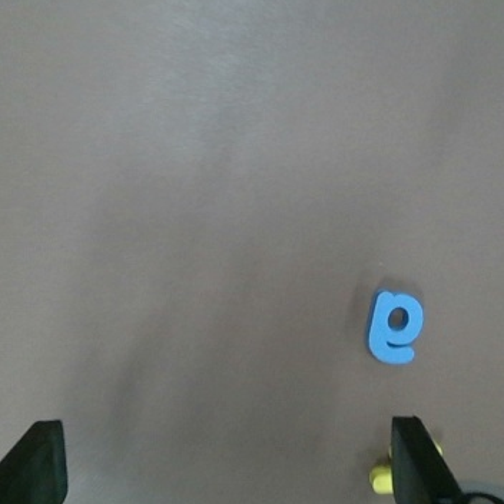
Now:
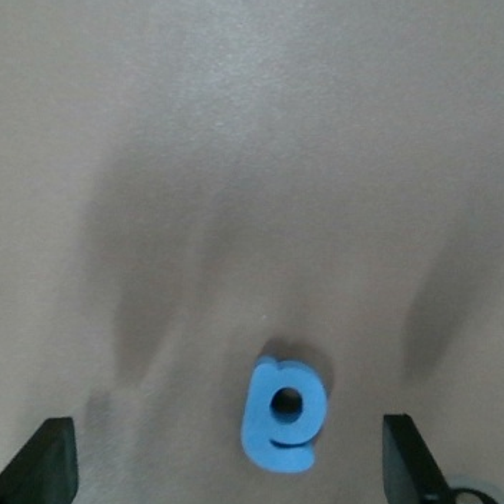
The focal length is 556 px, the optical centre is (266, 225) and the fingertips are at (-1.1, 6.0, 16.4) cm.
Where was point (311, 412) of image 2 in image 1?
[413, 323]
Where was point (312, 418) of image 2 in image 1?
[415, 326]
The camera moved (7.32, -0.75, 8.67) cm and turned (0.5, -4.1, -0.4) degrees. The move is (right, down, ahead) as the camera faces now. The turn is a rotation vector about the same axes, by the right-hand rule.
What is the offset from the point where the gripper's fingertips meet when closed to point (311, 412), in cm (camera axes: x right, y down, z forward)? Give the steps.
Same point in image 1: (413, 323)
Lens distortion: small
With the camera's turn undone = (413, 323) rotated by (-0.5, 4.1, 0.4) degrees = (456, 331)
Shift in x = 456 − 311 = 145 px
Pixels from centre = 456 − 266 = 190 px
Depth = (focal length × move right − pixels from centre × move ahead) ÷ shift = (556 × 7.32 − 190 × 8.67) ÷ 145 = (4069.92 − 1647.3) ÷ 145 = 2422.62 ÷ 145 = 16.7 cm
Right of the camera = (x − centre x) × depth ÷ focal length = (311 − 266) × 16.7 ÷ 556 = 1.4 cm
Down from the camera = (y − centre y) × depth ÷ focal length = (412 − 225) × 16.7 ÷ 556 = 5.6 cm
Offset = (right, down, depth) − fingertips = (1.4, 5.6, 16.7) − (-1.1, 6.0, 16.4) = (2.5, -0.4, 0.3) cm
Is that point where the fingertips would close? maybe
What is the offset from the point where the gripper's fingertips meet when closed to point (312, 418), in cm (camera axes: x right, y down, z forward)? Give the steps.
Same point in image 1: (415, 326)
Lens distortion: small
With the camera's turn undone = (415, 326) rotated by (-0.5, 4.1, 0.4) degrees = (458, 335)
Shift in x = 458 − 312 = 146 px
Pixels from centre = 458 − 266 = 192 px
Depth = (focal length × move right − pixels from centre × move ahead) ÷ shift = (556 × 7.32 − 192 × 8.67) ÷ 146 = (4069.92 − 1664.64) ÷ 146 = 2405.28 ÷ 146 = 16.5 cm
Right of the camera = (x − centre x) × depth ÷ focal length = (312 − 266) × 16.5 ÷ 556 = 1.4 cm
Down from the camera = (y − centre y) × depth ÷ focal length = (418 − 225) × 16.5 ÷ 556 = 5.7 cm
Offset = (right, down, depth) − fingertips = (1.4, 5.7, 16.5) − (-1.1, 6.0, 16.4) = (2.5, -0.3, 0.1) cm
Is that point where the fingertips would close? maybe
